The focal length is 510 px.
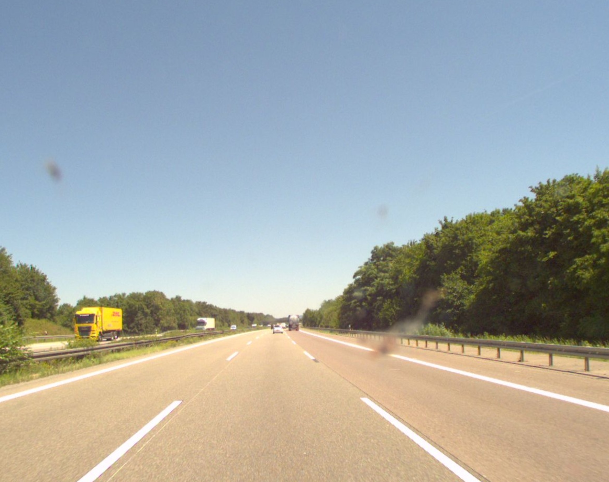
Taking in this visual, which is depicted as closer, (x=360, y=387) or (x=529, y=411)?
(x=529, y=411)

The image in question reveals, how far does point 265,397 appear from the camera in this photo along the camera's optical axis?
10219 millimetres

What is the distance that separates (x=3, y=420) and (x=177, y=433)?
3259 millimetres

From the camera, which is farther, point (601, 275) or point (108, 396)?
point (601, 275)

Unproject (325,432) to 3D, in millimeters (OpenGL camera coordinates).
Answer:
(277, -2638, -6852)

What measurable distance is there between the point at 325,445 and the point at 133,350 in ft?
78.9

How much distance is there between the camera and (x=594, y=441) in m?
6.39

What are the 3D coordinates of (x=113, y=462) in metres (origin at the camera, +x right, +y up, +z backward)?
(-2.15, -2.43, -5.22)

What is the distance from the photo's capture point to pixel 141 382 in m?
13.1

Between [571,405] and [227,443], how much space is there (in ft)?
21.8

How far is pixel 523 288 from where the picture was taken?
37751 millimetres

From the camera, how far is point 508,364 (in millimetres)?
18644

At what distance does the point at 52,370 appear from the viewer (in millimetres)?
16773

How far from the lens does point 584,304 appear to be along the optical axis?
3104 cm

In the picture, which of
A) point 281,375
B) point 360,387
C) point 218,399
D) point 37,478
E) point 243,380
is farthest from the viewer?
point 281,375

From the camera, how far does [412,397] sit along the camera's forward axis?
33.5 ft

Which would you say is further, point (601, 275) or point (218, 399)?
point (601, 275)

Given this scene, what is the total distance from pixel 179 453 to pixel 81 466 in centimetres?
111

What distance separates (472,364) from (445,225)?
44165 mm

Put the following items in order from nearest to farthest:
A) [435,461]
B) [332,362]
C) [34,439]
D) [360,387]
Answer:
[435,461]
[34,439]
[360,387]
[332,362]

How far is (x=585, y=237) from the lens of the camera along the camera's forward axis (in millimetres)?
32937

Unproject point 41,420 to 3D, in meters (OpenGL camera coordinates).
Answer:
(-4.34, -2.89, -7.64)

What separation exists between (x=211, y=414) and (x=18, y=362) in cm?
1024
